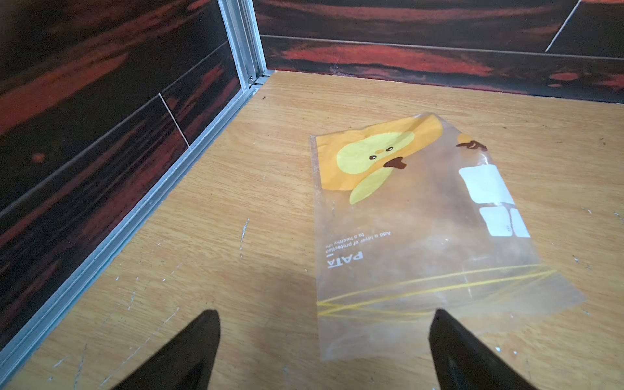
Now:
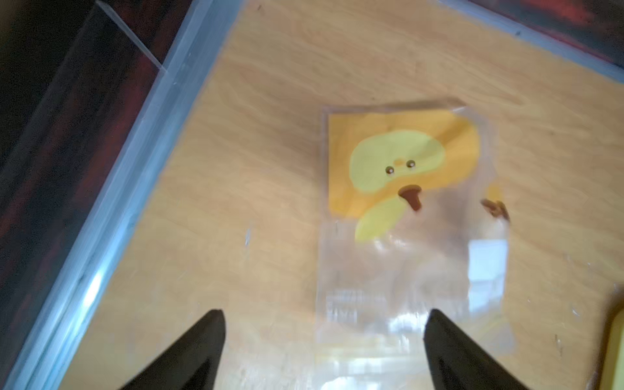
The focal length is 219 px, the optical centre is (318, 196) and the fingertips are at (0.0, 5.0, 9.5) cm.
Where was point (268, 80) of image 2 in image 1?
[267, 127]
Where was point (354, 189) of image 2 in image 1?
[344, 173]
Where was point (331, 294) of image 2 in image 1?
[331, 246]
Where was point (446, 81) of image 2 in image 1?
[403, 112]
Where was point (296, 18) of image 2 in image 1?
[288, 98]
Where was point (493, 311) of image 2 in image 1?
[531, 261]
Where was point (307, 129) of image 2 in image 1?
[300, 149]
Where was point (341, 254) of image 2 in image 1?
[339, 218]
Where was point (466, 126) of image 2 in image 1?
[425, 117]
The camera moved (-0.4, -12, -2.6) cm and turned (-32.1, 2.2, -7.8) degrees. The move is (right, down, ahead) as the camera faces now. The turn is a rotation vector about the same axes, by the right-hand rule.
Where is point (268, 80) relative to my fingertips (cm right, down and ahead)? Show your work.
Match in image 1: (267, 127)
Lens distortion: small
Without the rotation = (267, 127) rotated by (32.1, -2.2, 7.8) degrees = (257, -76)
Parallax in y = -76 - 80 = -156 px
Pixels from centre = -76 - 196 = -272 px
Depth = (focal length × move down - pixels from centre × move ahead) / parallax = (219 × (-12) - (-272) × (-2.6)) / (-156) = (-2628 - 707.2) / (-156) = -3335.2 / (-156) = 21.4 cm
Right of the camera ≈ -4.9 cm
Down from the camera ≈ -10.7 cm
From the fingertips = (right, down, depth) - fingertips = (-4.9, -10.7, 21.4) - (0.0, 5.0, 9.5) = (-4.9, -15.7, 11.9) cm
Is that point where the fingertips would close? no
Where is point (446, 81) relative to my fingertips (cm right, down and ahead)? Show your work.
Match in image 1: (403, 112)
Lens distortion: small
Without the rotation = (403, 112) rotated by (32.1, -2.2, 7.8) degrees = (461, -67)
Parallax in y = -67 - 81 = -148 px
Pixels from centre = -67 - 196 = -263 px
Depth = (focal length × move down - pixels from centre × move ahead) / parallax = (219 × (-12) - (-263) × (-2.6)) / (-148) = (-2628 - 683.8) / (-148) = -3311.8 / (-148) = 22.4 cm
Right of the camera ≈ 13.1 cm
Down from the camera ≈ -11.1 cm
From the fingertips = (right, down, depth) - fingertips = (13.1, -11.1, 22.4) - (0.0, 5.0, 9.5) = (13.1, -16.1, 12.9) cm
Is that point where the fingertips would close? no
